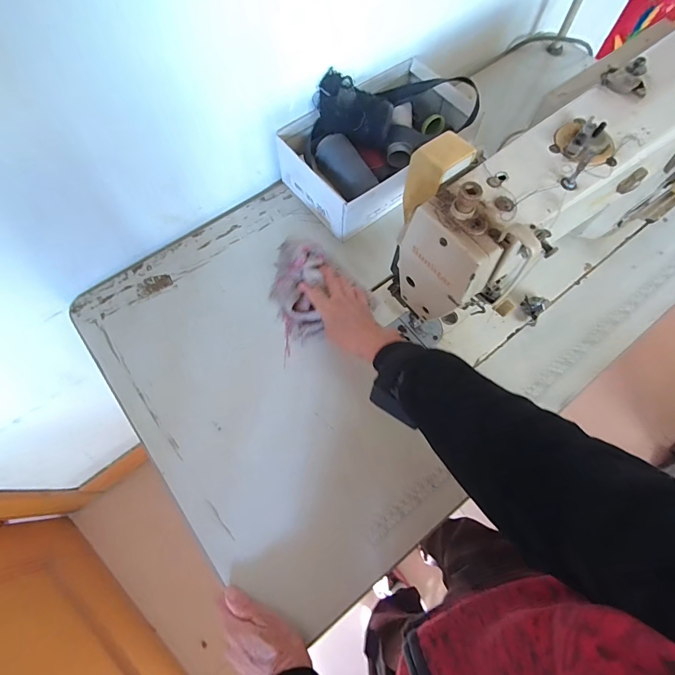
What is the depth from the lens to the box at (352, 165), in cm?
58.7
